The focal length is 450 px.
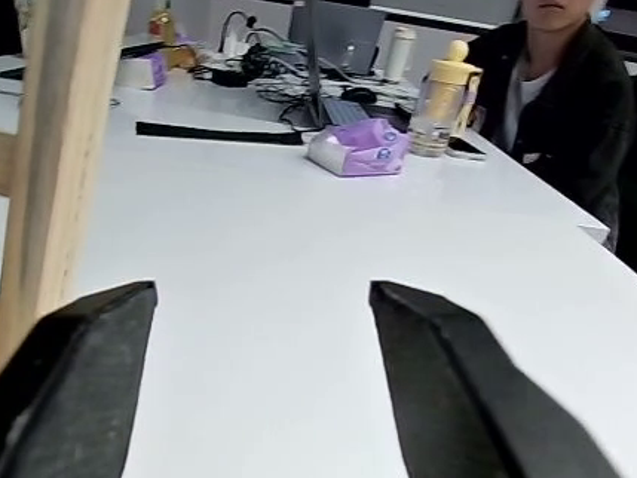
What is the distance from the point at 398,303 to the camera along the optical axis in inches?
3.38

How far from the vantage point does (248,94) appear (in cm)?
106.7

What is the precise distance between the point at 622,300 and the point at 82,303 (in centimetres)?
48.4

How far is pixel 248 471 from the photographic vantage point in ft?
0.697

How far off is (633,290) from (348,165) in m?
0.352

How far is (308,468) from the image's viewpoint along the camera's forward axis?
219mm

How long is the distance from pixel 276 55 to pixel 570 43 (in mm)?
732

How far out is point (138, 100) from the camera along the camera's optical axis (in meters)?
0.847

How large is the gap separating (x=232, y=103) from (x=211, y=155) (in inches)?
14.26

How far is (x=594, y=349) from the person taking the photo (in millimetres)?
357

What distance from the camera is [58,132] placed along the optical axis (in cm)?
13.8

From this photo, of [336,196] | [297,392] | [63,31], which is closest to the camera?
[63,31]

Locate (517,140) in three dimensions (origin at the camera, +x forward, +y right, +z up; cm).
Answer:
(107.7, 44.5, 22.0)

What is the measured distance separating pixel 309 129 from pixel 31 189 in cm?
72.2

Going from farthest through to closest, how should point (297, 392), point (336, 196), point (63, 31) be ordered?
1. point (336, 196)
2. point (297, 392)
3. point (63, 31)

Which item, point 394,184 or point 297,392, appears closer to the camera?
point 297,392

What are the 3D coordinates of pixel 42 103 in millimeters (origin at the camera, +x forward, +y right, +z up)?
(134, -85, 42)

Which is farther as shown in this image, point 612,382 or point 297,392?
point 612,382

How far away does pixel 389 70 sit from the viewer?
157.0cm

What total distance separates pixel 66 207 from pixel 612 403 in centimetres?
33.8

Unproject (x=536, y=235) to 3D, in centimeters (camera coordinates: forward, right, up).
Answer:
(55.6, 25.5, 0.3)

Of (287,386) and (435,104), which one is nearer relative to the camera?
(287,386)

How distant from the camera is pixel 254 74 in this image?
4.014 feet
